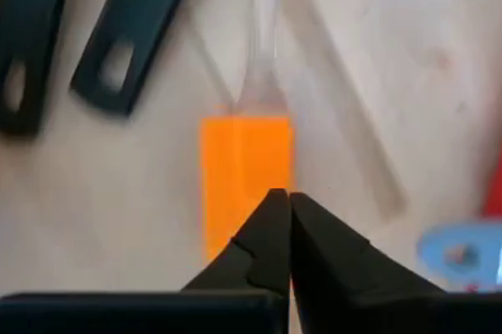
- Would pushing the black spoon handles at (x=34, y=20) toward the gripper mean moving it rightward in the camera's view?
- yes
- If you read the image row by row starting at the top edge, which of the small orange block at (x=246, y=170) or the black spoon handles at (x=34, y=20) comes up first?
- the black spoon handles
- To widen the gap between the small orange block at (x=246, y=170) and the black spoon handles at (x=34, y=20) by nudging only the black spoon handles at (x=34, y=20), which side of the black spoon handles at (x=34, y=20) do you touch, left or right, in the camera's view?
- right
